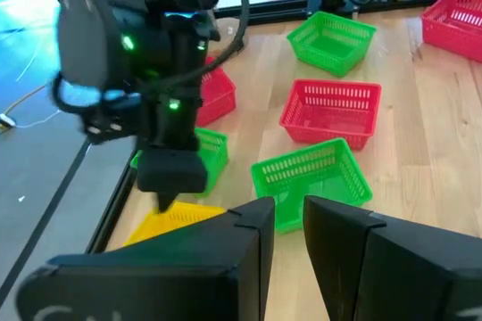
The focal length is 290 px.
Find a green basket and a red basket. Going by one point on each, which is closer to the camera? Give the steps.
Green basket: pixel (331, 39), depth: about 69.6 cm
Red basket: pixel (331, 108), depth: about 56.5 cm
Comparison: 56.5 < 69.6
Answer: red basket
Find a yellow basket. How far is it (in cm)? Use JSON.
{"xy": [184, 214], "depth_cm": 43.0}
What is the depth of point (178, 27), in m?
0.25
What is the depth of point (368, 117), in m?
0.52
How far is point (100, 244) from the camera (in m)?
0.48
